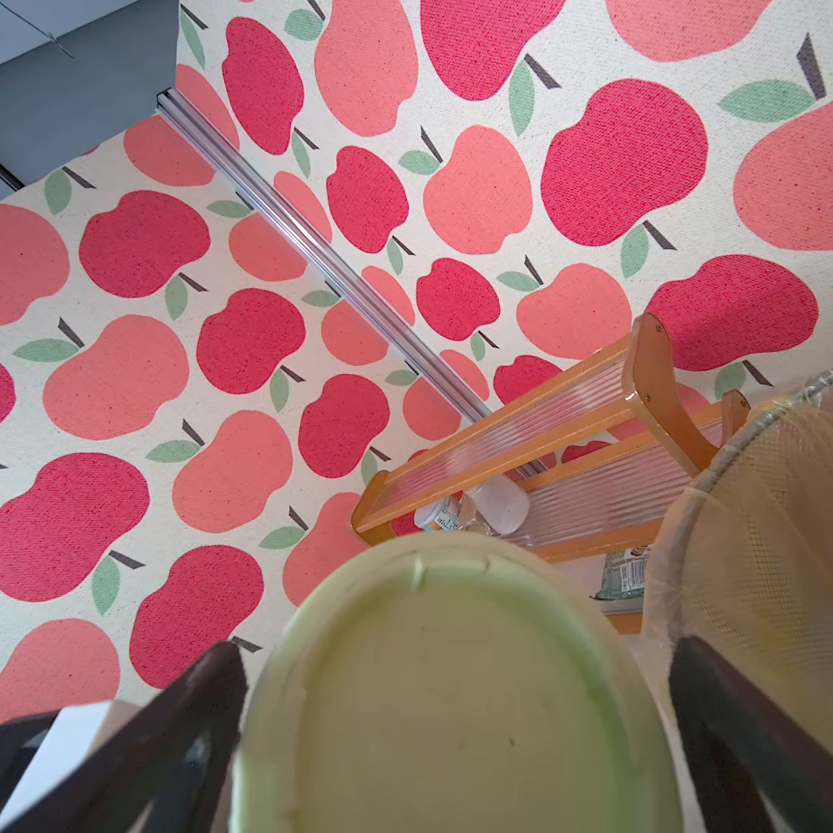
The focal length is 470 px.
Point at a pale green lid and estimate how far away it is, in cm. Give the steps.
Position in the image: (452, 707)
Opposite edges: (257, 682), (644, 682)
Apparent span = 644 - 257 = 387 px
Physical span: about 7.4 cm
Depth = focal length * physical span / apparent span = 470 * 7.4 / 387 = 9.0 cm
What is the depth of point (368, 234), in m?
0.794
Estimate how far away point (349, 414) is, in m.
0.854
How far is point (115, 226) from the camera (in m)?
0.724
